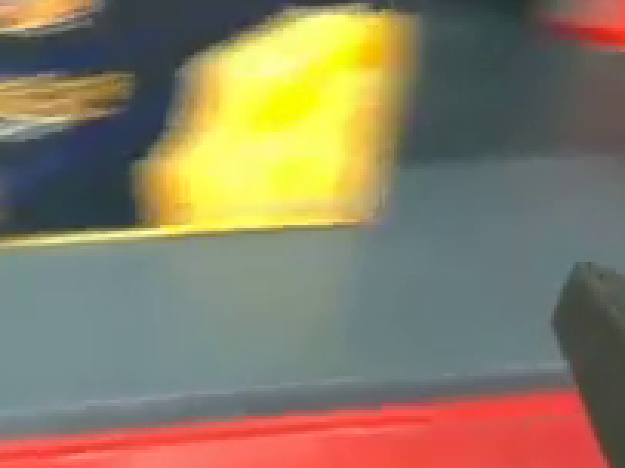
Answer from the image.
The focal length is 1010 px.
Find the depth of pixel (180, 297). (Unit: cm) About 35 centimetres.
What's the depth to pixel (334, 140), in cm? About 37 centimetres.
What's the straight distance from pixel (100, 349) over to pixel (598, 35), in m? About 0.33 metres.
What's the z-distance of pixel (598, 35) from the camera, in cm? About 55 centimetres.
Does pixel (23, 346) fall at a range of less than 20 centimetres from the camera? Nope.
